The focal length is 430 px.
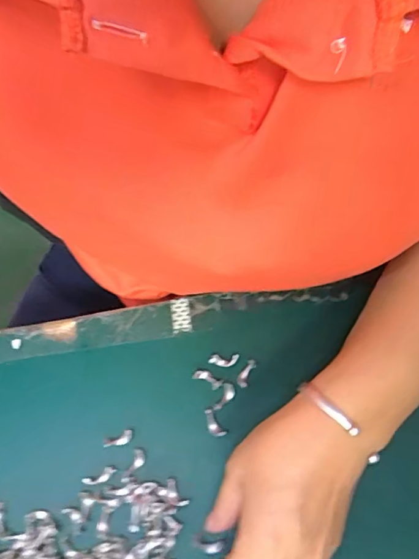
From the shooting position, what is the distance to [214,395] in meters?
0.313

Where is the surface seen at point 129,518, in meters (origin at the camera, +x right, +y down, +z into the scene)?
(-0.053, 0.157, 0.283)

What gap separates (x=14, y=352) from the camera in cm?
32.9

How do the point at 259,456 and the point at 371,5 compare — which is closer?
the point at 371,5

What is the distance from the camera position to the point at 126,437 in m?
0.302

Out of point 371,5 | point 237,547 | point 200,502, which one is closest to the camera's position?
point 371,5

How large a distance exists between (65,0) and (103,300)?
0.338 meters

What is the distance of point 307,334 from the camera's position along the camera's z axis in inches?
12.92

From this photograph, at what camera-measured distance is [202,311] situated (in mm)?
338

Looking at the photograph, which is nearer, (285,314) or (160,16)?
(160,16)

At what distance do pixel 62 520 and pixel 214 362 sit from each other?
5.73 inches

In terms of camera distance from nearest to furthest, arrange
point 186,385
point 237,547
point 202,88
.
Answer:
point 202,88 < point 237,547 < point 186,385

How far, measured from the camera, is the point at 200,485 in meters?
0.291

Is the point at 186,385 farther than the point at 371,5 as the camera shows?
Yes

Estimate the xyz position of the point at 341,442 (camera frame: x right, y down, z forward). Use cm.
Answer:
(7.1, 8.7, 23.0)

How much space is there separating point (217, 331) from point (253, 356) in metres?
0.033

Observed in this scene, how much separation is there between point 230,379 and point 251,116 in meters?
0.192

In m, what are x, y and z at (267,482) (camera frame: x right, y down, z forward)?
(0.031, 0.108, 0.229)

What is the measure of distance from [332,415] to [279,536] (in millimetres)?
66

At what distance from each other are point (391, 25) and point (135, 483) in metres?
0.289

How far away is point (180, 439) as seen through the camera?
30.3 cm

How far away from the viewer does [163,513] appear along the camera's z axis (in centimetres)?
28.3

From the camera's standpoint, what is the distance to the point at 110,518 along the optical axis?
0.284 metres
